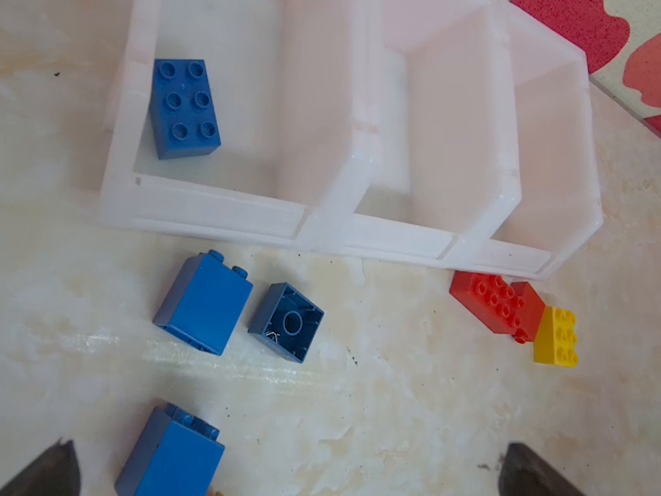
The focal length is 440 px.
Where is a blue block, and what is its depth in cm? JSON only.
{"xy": [174, 459], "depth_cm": 19.8}
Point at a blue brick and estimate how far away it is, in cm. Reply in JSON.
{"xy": [204, 306], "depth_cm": 21.6}
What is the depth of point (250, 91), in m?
0.283
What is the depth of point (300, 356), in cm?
25.0
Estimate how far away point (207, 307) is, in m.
0.217
